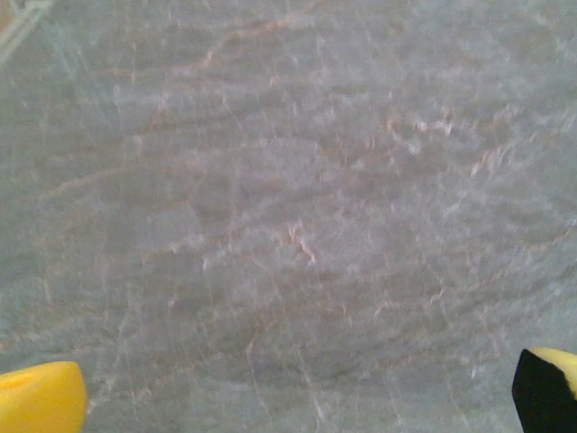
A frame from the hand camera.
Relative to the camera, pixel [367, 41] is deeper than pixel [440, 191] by 79 mm.
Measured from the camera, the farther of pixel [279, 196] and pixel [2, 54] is pixel [2, 54].
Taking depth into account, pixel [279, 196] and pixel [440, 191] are 81 mm apart.
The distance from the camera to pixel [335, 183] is 222 mm.
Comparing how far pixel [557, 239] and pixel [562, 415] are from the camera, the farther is pixel [557, 239].
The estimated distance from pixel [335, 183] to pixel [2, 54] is 267 mm.
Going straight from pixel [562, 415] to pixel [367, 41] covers 267 mm.
